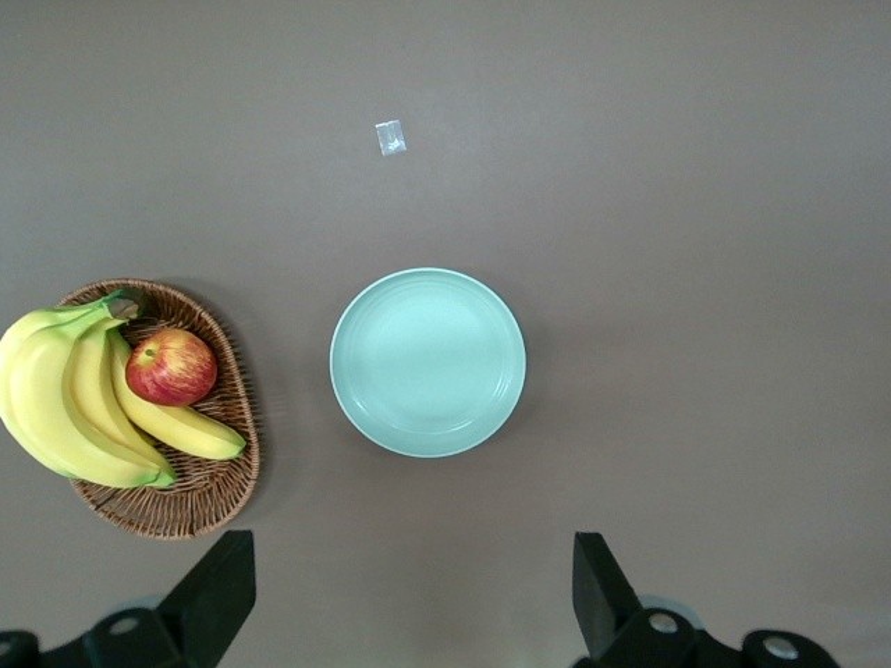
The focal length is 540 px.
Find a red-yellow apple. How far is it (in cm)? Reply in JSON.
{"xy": [171, 368], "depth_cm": 49.5}
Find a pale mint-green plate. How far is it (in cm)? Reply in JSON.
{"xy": [428, 354], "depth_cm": 56.7}
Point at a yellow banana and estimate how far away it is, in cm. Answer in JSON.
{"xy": [187, 430], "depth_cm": 53.0}
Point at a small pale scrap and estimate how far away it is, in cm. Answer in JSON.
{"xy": [391, 139], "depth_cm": 52.5}
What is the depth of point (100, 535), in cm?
61.0
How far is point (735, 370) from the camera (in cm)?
57.6
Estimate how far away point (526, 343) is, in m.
0.568
